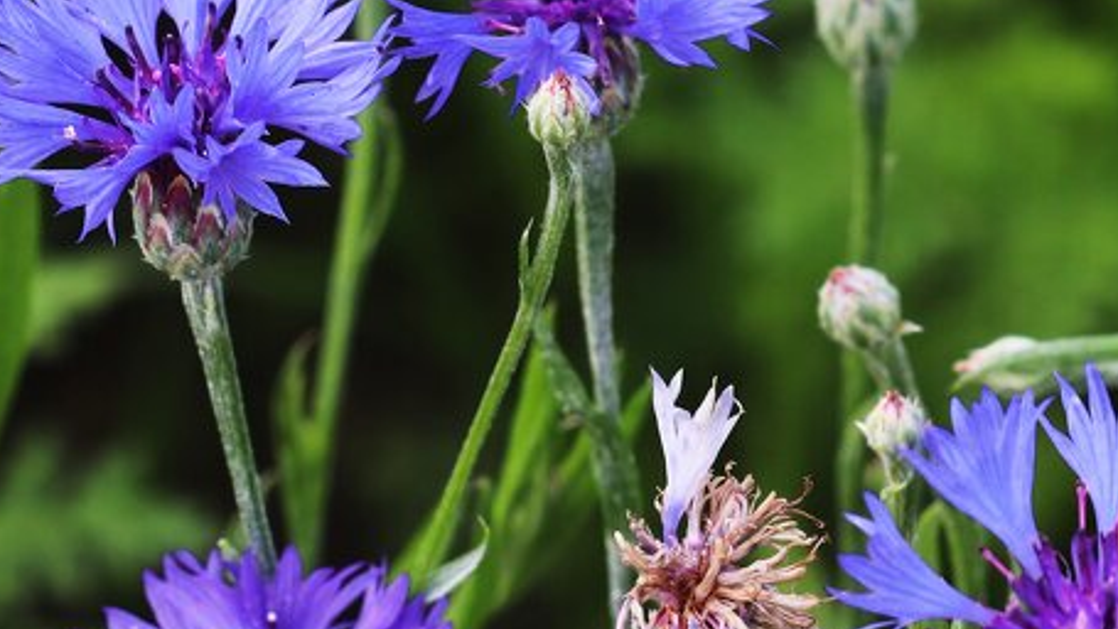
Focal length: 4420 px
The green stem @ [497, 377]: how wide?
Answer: 2 millimetres.
